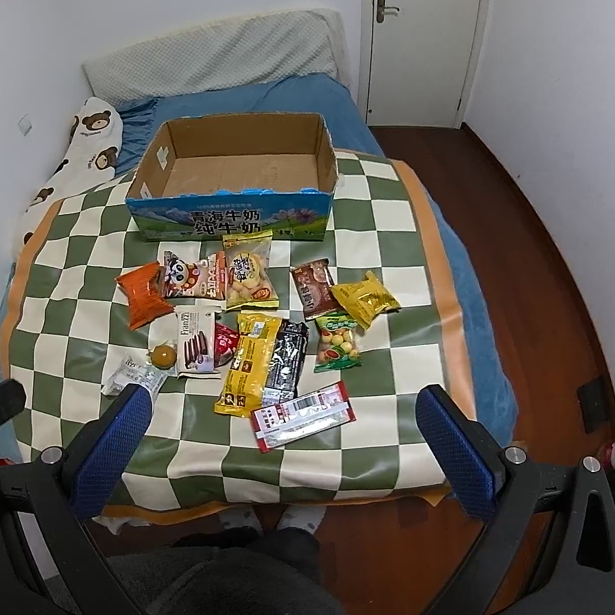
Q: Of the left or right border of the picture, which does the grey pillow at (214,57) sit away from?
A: right
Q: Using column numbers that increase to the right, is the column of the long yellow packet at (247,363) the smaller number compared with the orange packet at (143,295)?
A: no
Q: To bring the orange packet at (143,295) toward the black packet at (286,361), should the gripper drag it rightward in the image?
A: yes
